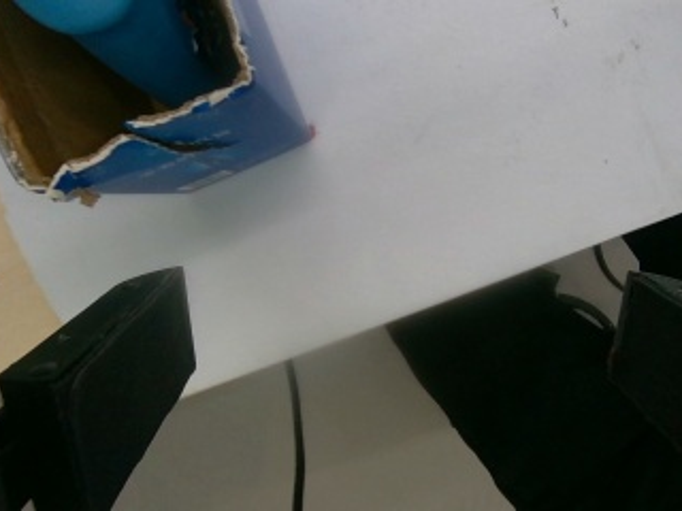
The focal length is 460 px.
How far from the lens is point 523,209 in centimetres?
32.6

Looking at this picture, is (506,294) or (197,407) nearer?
(506,294)

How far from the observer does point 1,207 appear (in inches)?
14.09

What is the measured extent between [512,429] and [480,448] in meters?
0.041

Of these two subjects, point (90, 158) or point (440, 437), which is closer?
point (90, 158)

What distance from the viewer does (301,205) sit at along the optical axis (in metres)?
0.332

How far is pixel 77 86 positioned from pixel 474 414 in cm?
40.1

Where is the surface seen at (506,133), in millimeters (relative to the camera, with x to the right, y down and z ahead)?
(116, -86, 321)

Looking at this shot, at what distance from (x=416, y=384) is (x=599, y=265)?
453 mm

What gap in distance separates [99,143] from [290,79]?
14.3 cm

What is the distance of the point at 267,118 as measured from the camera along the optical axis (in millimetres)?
215

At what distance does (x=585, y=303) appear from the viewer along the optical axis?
863mm

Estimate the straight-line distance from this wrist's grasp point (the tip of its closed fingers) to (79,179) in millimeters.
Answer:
136

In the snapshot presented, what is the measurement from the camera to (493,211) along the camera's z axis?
32.7 cm

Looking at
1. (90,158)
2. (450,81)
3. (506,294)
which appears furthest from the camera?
(506,294)

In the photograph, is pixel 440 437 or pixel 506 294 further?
pixel 440 437

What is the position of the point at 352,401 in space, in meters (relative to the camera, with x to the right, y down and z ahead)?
(0.026, 0.319, 1.011)

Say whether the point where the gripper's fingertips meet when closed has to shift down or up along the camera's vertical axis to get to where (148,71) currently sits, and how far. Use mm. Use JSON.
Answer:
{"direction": "up", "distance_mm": 92}

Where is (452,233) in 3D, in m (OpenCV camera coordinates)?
(0.080, -0.016, 0.330)

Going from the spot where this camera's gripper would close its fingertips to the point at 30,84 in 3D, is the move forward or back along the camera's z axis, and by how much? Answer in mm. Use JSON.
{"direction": "forward", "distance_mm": 80}

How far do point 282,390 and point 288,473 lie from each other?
19.7cm

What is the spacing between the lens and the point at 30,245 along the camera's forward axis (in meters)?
0.346

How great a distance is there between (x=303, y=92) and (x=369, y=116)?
49mm

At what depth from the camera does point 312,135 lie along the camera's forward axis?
1.065 ft

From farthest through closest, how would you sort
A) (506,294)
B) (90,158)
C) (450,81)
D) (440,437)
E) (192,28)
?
(440,437) > (506,294) > (450,81) > (192,28) > (90,158)

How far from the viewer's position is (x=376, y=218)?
33.1cm

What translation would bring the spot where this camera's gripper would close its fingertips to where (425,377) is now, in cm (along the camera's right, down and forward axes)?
(7.3, 11.6, 35.2)
